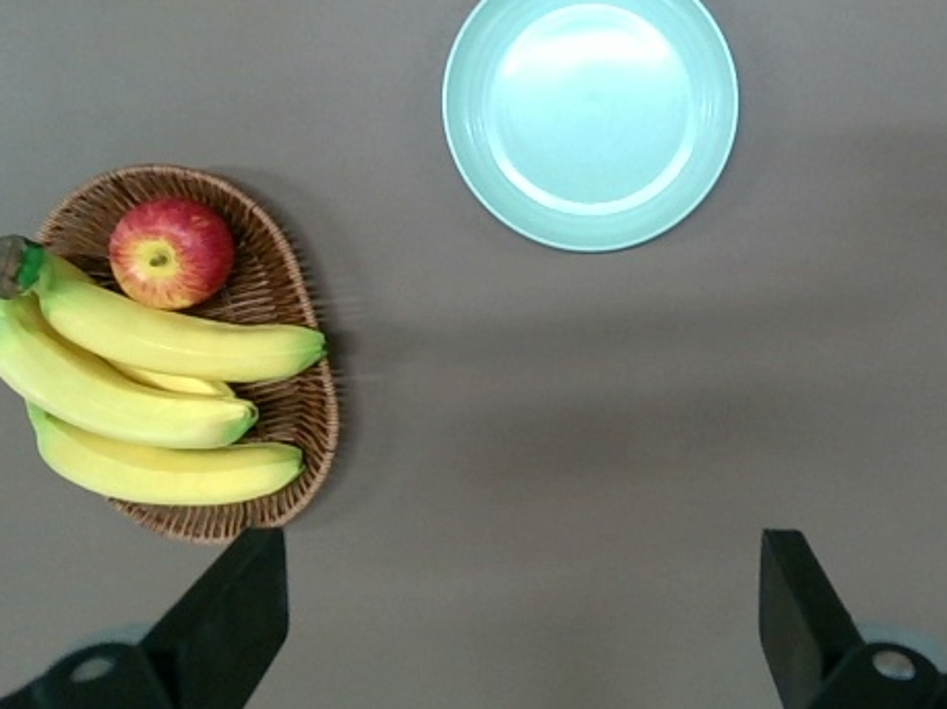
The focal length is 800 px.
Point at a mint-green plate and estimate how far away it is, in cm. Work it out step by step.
Pixel: (592, 102)
Endpoints: (443, 102), (739, 102)
Span in pixels = 739 - 443 = 296 px
True span ≈ 19.8 cm
Depth = focal length · true span / span in pixels = 800 · 19.8 / 296 = 53.5 cm
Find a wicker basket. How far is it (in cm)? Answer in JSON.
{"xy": [282, 257], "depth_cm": 55.5}
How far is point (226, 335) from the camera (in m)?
0.54
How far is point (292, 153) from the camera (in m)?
0.57
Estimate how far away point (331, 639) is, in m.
0.62
